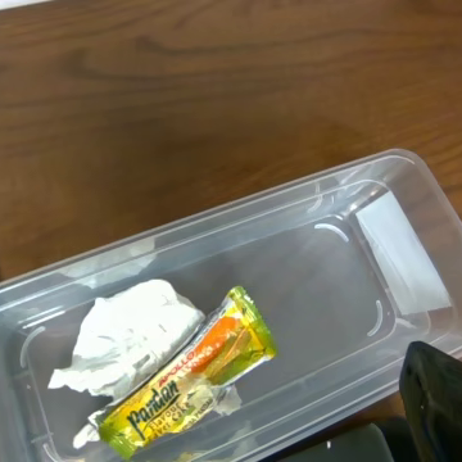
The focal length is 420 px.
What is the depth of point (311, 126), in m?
0.392
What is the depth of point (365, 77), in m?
0.415
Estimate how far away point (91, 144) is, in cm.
36.4
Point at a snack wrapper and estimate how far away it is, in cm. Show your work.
Location: (230, 347)
Edge pixels: (170, 361), (214, 404)
Apparent size = sqrt((214 - 170)**2 + (404 - 361)**2) = 62 px
Real size ~ 4.2 cm
Distance = focal length * real size / apparent size = 420 * 4.2 / 62 = 28.5 cm
